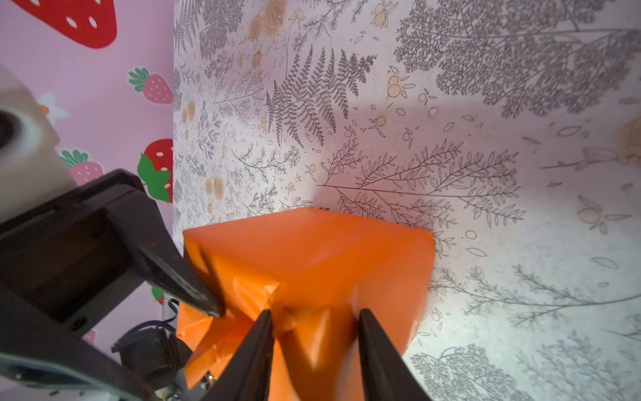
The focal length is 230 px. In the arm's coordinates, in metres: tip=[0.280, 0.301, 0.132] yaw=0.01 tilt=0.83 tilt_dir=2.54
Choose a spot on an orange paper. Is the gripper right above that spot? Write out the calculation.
Orange paper: pixel (314, 265)
Spot straight below the gripper: (314, 323)
Gap right in the picture ≈ -0.007 m
Gap up in the picture ≈ 0.020 m
Picture right, in the arm's axes = (cos(yaw), sin(yaw)) = (cos(0.01), sin(0.01)) = (1.000, 0.010)
Picture up, in the arm's axes = (-sin(yaw), cos(yaw)) = (-0.010, 1.000)
Move = gap right · picture right + gap up · picture up = -0.007 · (1.000, 0.010) + 0.020 · (-0.010, 1.000) = (-0.007, 0.020) m
New position = tip + move = (0.280, 0.301) + (-0.007, 0.020) = (0.273, 0.321) m
Length of the move = √((-0.007)² + 0.020²) = 0.021 m
Lined up (within 0.02 m)? 0.021 ≥ 0.02, so no
